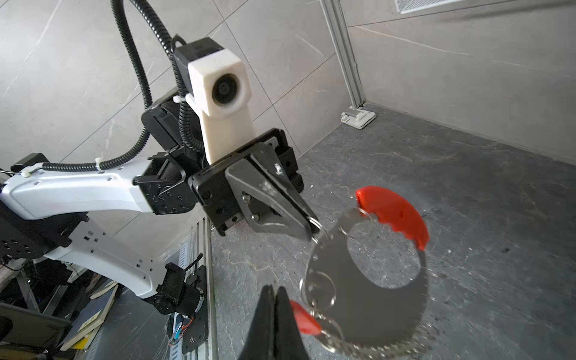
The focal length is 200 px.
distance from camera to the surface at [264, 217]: 7.0 in
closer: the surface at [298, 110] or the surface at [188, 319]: the surface at [188, 319]
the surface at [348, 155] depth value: 23.5 in
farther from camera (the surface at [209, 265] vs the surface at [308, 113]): the surface at [308, 113]
